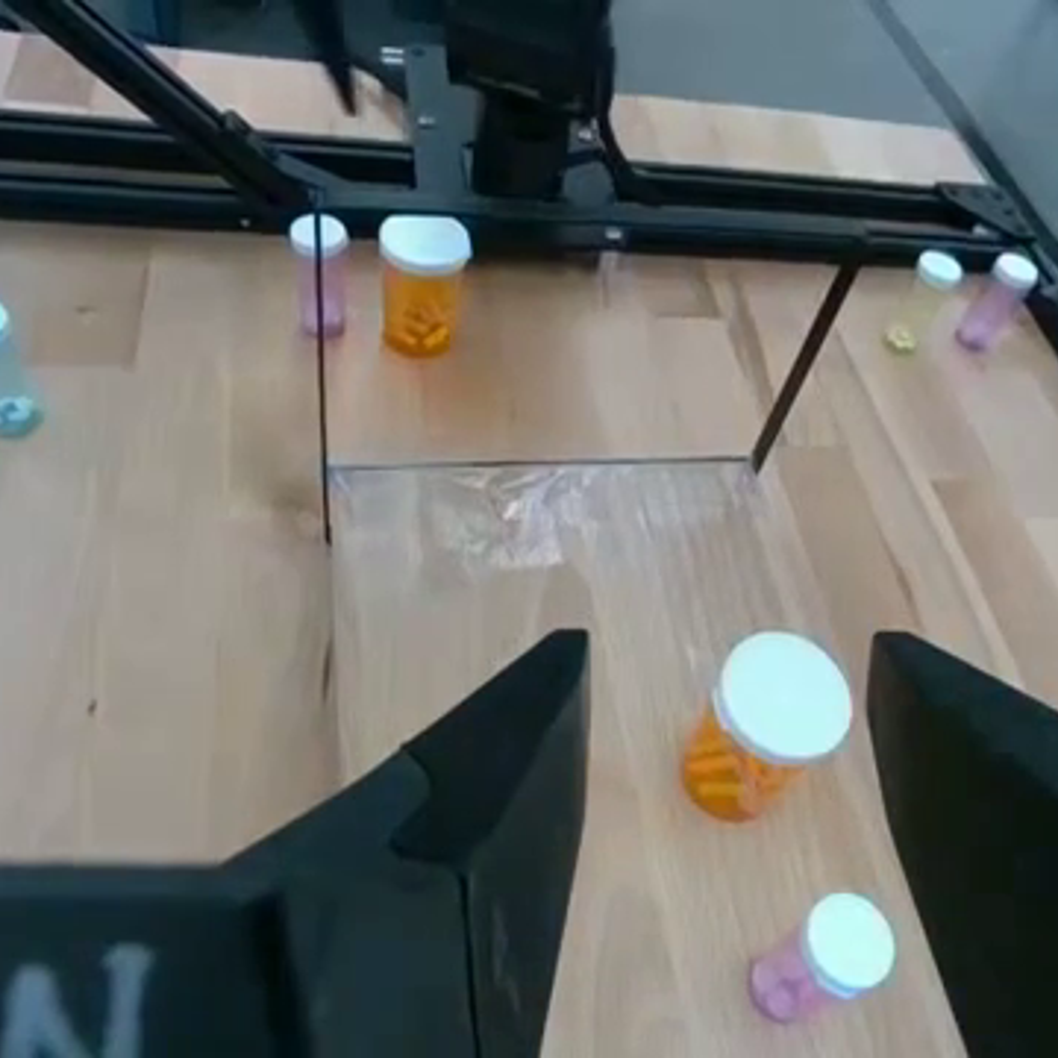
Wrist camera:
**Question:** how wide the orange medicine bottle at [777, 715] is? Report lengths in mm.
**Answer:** 39 mm

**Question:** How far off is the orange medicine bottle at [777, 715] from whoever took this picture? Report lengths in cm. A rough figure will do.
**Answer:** 31 cm

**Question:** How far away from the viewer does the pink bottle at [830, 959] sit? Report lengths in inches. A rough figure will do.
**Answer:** 11 in

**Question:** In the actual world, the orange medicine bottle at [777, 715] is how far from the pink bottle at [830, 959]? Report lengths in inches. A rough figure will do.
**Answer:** 3 in

